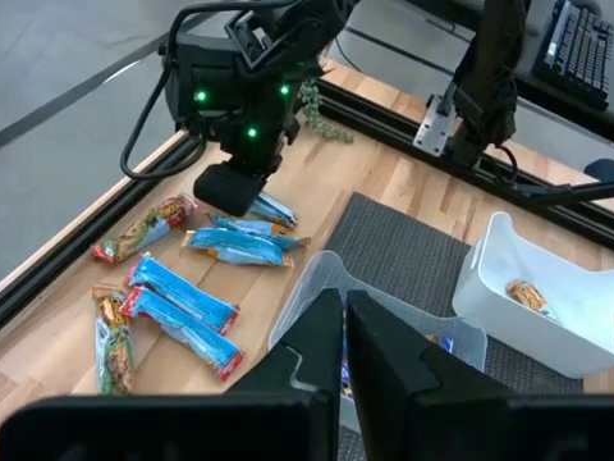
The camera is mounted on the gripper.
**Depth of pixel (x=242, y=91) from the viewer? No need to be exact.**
The range from the camera to pixel (x=242, y=91) is 39cm.

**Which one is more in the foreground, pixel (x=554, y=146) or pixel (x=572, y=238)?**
Out of pixel (x=554, y=146) and pixel (x=572, y=238), closest to the camera is pixel (x=572, y=238).

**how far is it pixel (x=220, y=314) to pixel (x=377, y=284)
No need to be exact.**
distance from pixel (x=220, y=314) to pixel (x=377, y=284) is roughly 20cm

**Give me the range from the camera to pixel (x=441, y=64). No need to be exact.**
Pixel (x=441, y=64) has a depth from the camera of 278cm.

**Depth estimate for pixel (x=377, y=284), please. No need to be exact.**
Pixel (x=377, y=284) appears at a camera distance of 53cm.

